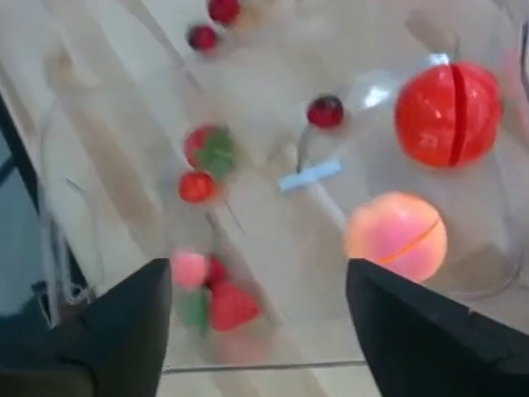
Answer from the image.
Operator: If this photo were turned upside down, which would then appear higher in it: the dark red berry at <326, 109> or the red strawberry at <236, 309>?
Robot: The red strawberry
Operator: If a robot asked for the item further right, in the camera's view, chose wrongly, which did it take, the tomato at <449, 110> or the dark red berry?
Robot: The dark red berry
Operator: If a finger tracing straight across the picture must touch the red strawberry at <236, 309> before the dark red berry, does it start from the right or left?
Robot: Left
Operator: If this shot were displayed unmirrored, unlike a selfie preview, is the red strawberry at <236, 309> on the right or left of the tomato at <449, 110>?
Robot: Left
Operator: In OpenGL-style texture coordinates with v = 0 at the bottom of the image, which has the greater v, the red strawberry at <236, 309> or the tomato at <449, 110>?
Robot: The tomato
